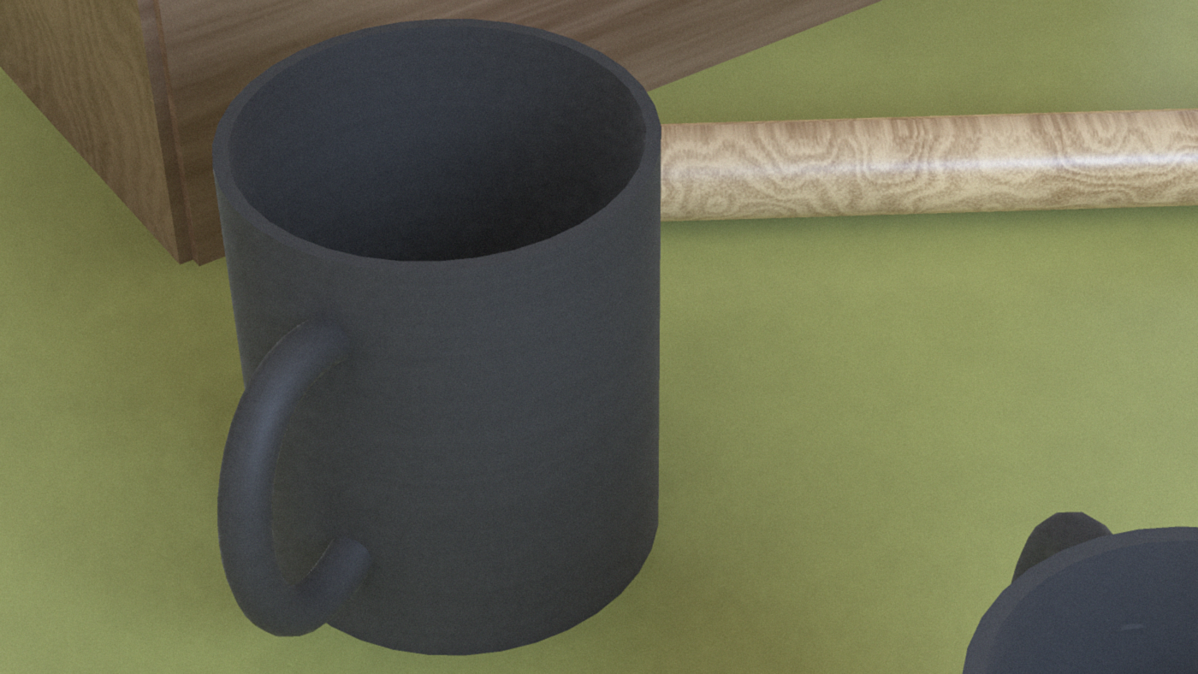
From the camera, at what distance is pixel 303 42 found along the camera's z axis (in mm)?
559

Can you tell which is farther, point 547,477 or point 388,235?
point 388,235

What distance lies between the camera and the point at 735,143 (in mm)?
574

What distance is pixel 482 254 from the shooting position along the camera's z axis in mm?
512

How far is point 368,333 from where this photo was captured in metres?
0.420

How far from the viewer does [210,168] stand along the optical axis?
563mm

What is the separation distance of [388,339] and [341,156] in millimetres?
78

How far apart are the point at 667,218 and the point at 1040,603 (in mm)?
260

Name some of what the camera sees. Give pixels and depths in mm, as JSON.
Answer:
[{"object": "mug", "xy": [441, 375], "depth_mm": 425}]

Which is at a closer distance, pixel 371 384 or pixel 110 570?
pixel 371 384

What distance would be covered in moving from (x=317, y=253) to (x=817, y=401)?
0.161 metres

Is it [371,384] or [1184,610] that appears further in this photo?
[371,384]

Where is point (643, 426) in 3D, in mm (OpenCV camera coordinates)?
(9, 18, 468)

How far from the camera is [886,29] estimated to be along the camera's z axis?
0.662m

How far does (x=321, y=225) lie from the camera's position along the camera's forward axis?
1.613 ft

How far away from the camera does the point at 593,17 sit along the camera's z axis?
61.1cm

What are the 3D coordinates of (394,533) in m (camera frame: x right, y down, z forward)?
(-0.041, 0.039, 0.452)

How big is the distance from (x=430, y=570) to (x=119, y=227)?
17.8 cm
